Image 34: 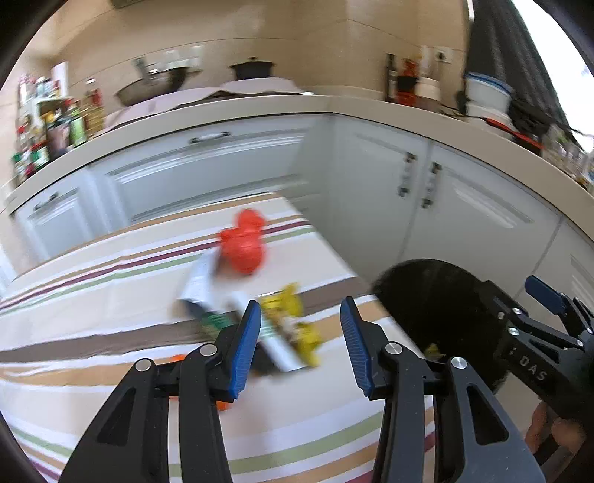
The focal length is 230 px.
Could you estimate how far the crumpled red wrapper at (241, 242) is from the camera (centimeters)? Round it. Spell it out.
Twenty-three centimetres.

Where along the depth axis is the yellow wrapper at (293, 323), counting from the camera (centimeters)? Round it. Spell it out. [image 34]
Eighteen centimetres.

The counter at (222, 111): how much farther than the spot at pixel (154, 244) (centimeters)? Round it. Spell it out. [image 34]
Twenty-three centimetres.

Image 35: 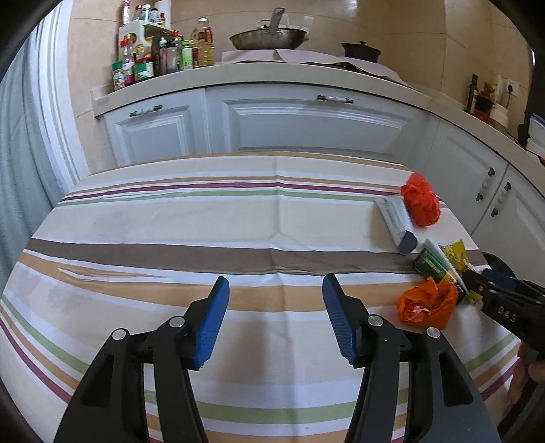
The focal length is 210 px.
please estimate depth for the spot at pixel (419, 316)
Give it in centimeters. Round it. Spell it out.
Twelve centimetres.

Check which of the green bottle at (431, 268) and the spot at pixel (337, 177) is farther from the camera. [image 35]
The spot at pixel (337, 177).

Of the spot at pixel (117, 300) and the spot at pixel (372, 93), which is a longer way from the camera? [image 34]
The spot at pixel (372, 93).

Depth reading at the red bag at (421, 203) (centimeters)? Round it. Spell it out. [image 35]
Twenty-two centimetres.

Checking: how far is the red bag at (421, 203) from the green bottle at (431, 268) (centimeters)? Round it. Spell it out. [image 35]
Nine centimetres.

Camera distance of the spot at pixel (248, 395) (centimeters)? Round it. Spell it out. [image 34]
Fifteen centimetres.

